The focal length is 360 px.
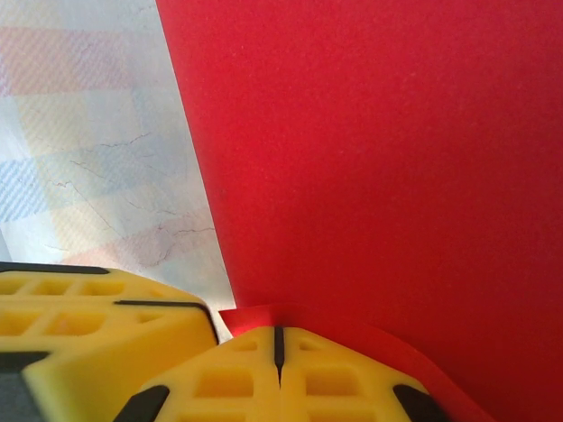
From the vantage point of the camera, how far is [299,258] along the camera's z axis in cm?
7.9

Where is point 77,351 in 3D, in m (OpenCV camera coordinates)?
(-0.038, 0.026, 0.064)

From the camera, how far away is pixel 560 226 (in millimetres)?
46

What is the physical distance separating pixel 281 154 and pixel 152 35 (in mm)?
54

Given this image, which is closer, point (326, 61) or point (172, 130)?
point (326, 61)

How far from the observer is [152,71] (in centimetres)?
9.9

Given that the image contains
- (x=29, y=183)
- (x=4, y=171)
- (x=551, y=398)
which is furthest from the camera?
(x=4, y=171)

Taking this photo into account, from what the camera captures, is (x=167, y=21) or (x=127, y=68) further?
(x=127, y=68)

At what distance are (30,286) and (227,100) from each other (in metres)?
0.068

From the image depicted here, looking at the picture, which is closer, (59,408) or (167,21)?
(59,408)

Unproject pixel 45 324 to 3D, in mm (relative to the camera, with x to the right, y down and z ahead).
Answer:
(-49, 23, 72)

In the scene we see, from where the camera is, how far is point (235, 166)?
0.085 metres

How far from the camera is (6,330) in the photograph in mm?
73

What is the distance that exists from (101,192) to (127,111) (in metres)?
0.056

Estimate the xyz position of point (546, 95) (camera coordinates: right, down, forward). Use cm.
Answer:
(3.2, -1.4, 4.3)

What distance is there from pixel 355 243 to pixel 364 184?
0.038 ft

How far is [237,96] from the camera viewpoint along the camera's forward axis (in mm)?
78

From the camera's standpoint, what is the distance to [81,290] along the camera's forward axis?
90mm

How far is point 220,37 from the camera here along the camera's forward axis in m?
0.077

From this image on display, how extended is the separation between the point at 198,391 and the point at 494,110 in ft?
0.215

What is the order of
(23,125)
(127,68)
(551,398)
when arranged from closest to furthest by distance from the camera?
(551,398), (127,68), (23,125)

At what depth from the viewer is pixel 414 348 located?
64 millimetres
